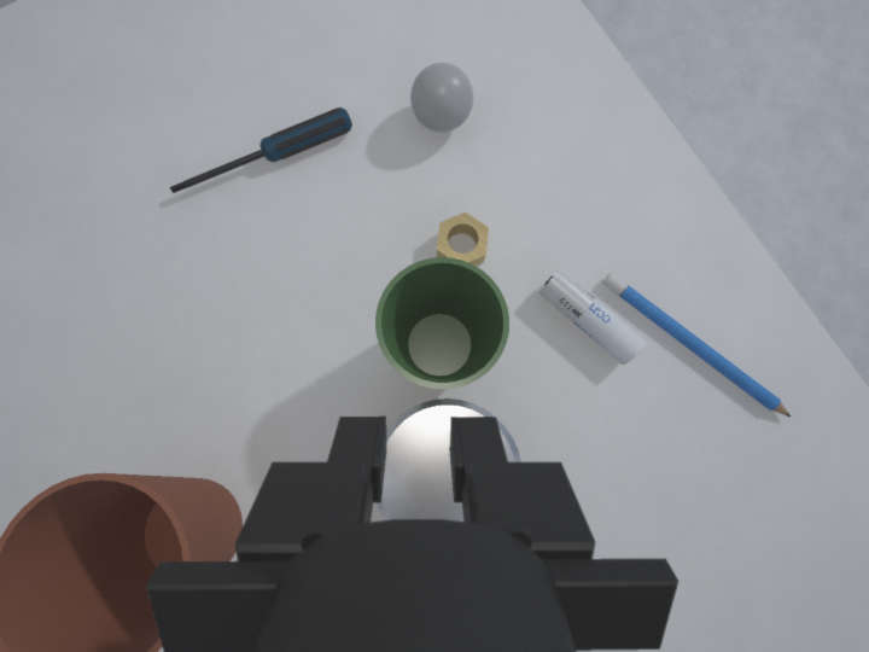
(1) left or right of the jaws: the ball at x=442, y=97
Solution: For the ball at x=442, y=97, it's right.
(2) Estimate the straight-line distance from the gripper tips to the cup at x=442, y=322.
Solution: The fingertips are 176mm from the cup at x=442, y=322.
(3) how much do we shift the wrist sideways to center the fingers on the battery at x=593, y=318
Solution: 108mm right, roughly.
